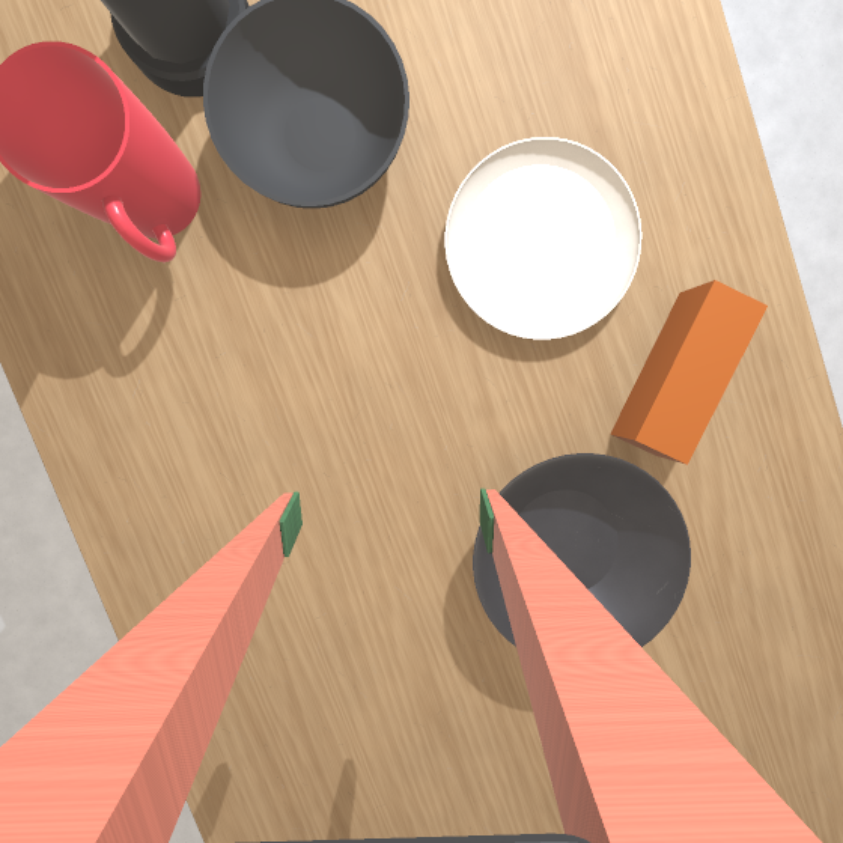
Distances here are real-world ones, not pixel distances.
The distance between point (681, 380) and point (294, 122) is 32cm.
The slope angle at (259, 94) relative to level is 43°.
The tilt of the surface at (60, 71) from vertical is 1°.
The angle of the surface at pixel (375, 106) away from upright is 50°.
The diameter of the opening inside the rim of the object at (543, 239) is 14cm.
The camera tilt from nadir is 4°.
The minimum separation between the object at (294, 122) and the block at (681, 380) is 22cm.
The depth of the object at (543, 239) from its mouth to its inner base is 1cm.
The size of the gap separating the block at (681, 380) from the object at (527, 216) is 4cm.
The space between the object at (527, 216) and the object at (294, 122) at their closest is 5cm.
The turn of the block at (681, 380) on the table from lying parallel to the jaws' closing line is 64°.
